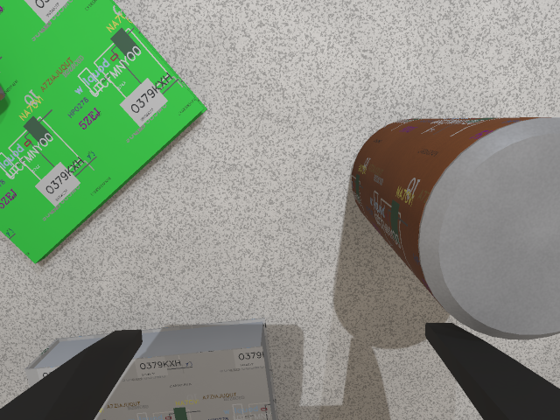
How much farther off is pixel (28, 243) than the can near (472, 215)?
120 millimetres
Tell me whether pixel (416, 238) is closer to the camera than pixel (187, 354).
yes
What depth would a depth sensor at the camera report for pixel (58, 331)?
250 millimetres
